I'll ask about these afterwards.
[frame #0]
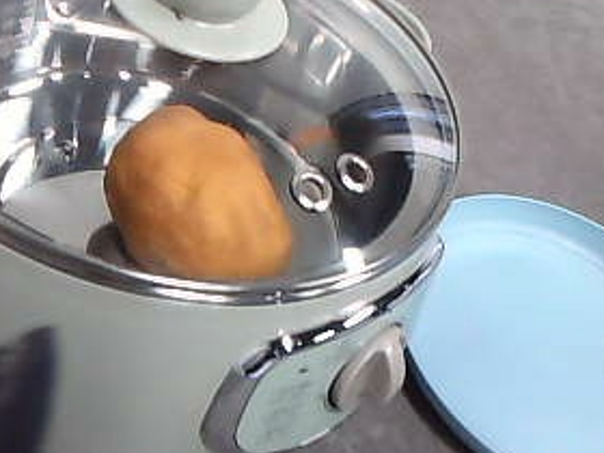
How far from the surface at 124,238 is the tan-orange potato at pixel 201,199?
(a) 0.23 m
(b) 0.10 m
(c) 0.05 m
c
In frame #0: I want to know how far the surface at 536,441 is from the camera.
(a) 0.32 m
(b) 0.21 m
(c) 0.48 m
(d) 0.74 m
c
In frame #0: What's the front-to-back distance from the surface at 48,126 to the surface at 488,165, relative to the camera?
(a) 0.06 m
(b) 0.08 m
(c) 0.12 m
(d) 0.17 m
d
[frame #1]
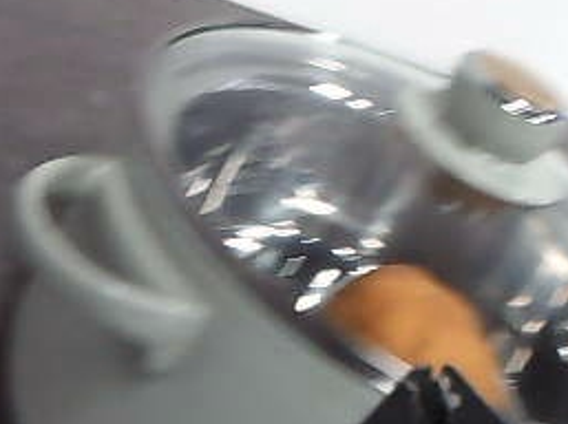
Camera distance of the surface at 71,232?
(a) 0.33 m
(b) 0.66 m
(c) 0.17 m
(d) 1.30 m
a
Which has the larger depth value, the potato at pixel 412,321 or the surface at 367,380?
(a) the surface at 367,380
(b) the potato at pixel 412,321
b
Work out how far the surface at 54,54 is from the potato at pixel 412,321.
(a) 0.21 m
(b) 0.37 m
b
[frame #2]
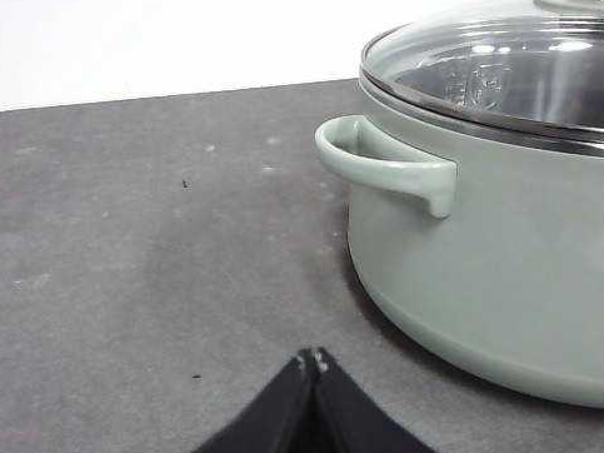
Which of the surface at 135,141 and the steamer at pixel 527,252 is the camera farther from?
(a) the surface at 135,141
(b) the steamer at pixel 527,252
a
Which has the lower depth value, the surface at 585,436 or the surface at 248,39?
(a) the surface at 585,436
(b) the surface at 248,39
a
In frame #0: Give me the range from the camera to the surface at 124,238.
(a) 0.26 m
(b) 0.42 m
b
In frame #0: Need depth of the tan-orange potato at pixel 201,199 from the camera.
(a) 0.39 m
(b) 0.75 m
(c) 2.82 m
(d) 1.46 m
a
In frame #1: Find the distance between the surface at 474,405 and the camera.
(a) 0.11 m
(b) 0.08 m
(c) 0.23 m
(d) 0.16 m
a
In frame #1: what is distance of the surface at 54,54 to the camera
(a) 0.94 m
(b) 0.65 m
b
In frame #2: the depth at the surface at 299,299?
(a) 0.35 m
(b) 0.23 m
a
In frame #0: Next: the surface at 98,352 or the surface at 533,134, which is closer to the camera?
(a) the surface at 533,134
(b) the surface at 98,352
b
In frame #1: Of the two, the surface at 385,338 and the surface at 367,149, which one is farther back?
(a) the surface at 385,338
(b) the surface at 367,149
b
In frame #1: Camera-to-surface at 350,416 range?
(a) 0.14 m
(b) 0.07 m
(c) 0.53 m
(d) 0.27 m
d
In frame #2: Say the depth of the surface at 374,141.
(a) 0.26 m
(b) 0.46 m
a
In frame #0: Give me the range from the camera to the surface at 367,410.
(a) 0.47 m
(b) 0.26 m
a
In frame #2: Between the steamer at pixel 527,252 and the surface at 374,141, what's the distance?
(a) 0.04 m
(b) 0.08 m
b
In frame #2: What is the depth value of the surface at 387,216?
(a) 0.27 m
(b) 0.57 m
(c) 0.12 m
a
